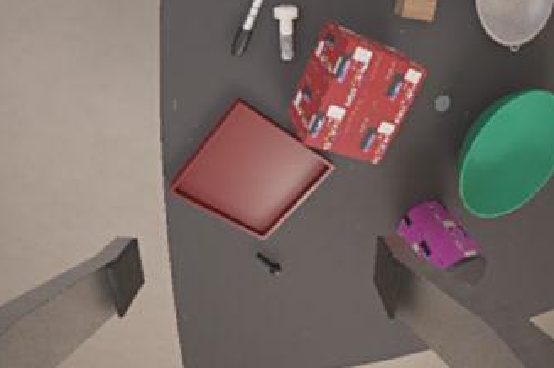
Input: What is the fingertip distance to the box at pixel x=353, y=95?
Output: 0.194 m
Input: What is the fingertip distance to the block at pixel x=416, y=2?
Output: 0.279 m
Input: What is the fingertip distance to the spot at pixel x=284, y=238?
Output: 0.318 m
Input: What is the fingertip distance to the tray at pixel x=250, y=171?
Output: 0.252 m
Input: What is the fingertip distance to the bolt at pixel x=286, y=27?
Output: 0.224 m
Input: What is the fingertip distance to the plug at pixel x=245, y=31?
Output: 0.220 m
